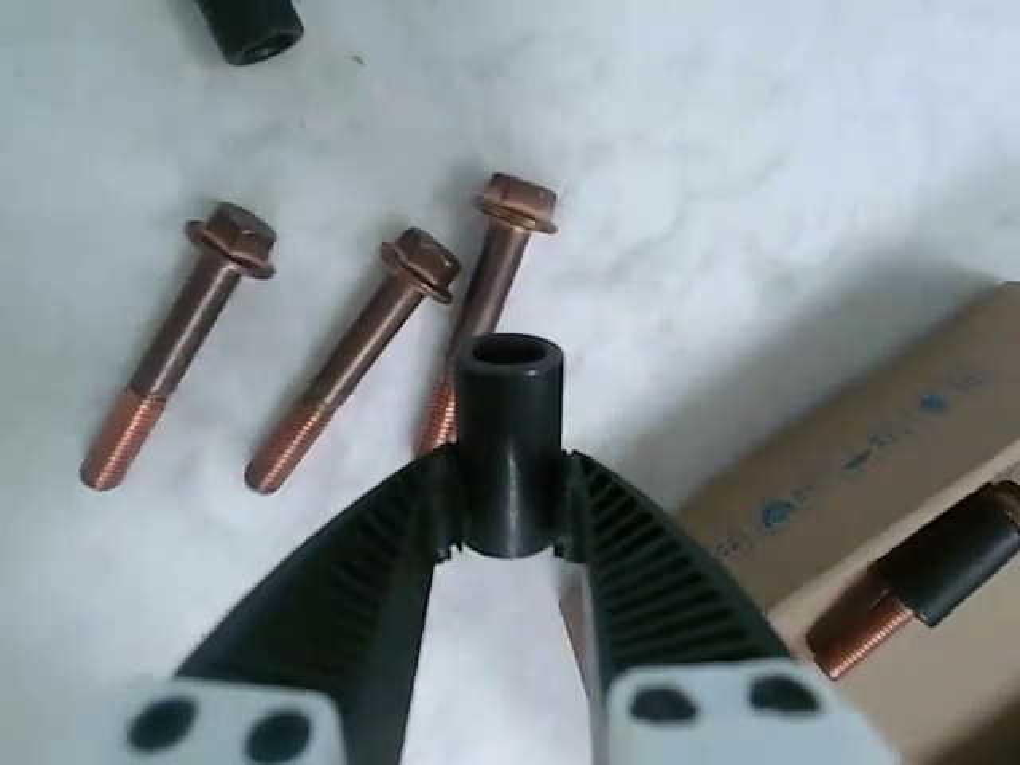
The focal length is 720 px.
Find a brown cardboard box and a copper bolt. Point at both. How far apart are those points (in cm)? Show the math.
Brown cardboard box: at (840, 486), depth: about 17.0 cm
Copper bolt: at (423, 266), depth: about 16.4 cm
Difference across the image: about 11.0 cm
Depth difference = 17.0 - 16.4 = 0.6 cm
Distance = sqrt(difference across the image^2 + depth difference^2) = sqrt(11.0^2 + 0.6^2) = 11.0 cm
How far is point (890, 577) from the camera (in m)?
0.21
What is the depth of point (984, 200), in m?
0.19
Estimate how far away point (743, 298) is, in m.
0.19
